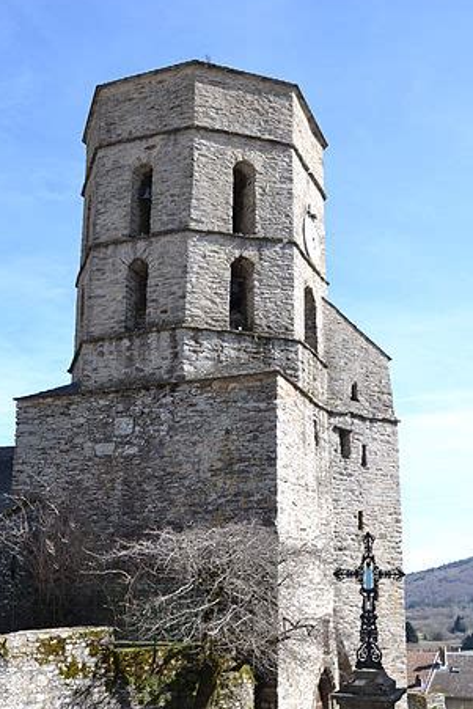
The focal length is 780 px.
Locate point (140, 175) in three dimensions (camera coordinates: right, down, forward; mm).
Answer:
(-2098, -3919, 17428)

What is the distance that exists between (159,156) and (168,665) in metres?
10.5

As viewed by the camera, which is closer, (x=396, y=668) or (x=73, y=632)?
(x=73, y=632)

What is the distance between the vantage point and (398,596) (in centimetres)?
1712

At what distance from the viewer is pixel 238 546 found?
12.5 metres

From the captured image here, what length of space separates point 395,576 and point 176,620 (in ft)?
22.1

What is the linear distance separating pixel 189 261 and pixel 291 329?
2.48 m

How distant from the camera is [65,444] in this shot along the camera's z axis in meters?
15.4

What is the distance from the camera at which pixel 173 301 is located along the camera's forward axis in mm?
15721

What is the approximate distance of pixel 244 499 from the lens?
13.6 meters

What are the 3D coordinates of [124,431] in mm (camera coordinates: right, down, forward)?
(-2151, 1489, 15031)

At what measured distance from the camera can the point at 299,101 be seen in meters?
18.2

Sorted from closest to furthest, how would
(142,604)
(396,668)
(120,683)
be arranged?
(120,683) < (142,604) < (396,668)

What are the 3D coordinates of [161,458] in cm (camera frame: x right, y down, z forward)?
(-142, 195, 1457)

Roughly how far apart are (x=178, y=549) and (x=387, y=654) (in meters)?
6.56

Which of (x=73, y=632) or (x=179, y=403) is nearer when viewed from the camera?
(x=73, y=632)

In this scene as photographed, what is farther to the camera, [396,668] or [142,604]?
[396,668]

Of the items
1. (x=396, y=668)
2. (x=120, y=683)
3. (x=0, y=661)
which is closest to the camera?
(x=0, y=661)

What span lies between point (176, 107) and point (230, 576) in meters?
10.2

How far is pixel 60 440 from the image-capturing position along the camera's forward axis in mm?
15487

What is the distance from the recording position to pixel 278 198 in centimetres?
1693

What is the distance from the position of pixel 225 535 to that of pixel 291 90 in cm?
1033

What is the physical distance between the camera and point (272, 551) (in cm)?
1284
